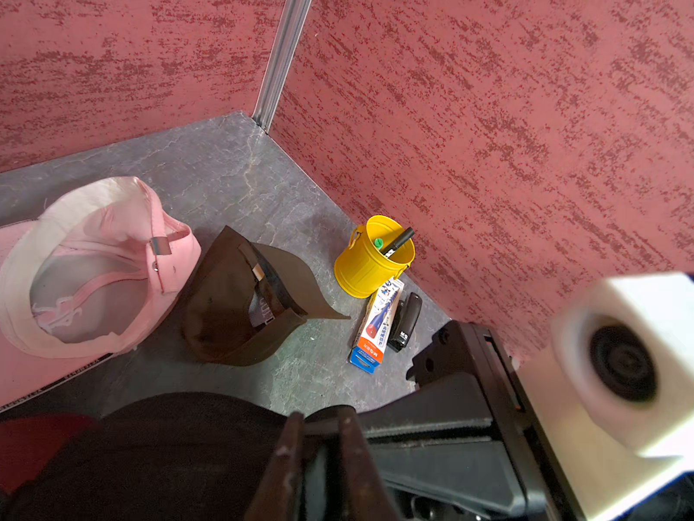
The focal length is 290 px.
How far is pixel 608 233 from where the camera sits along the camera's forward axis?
1.614ft

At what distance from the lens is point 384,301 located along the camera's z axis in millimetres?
552

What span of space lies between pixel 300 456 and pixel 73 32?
478mm

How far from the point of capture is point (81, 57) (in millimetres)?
328

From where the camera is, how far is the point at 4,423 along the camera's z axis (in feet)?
0.72

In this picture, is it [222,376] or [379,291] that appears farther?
[379,291]

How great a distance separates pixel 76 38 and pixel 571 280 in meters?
0.79

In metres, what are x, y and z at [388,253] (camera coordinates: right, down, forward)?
(0.068, -0.012, 0.512)

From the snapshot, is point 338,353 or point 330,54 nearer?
point 338,353

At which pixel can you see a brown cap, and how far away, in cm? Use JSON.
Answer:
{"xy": [233, 311], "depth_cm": 38.3}

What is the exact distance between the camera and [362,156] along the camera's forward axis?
0.63 metres

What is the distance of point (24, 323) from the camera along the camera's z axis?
0.897ft

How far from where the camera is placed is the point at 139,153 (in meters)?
0.46

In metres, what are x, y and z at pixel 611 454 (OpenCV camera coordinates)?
(0.081, 0.056, 0.098)

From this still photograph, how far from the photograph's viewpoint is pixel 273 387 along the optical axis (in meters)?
0.39

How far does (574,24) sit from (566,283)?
1.216 ft

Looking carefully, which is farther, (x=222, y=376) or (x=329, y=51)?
(x=329, y=51)

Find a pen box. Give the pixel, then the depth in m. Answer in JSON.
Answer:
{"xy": [378, 324], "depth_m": 0.513}

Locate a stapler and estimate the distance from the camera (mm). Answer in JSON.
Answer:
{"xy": [405, 322], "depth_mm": 520}

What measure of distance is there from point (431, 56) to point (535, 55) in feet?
0.48
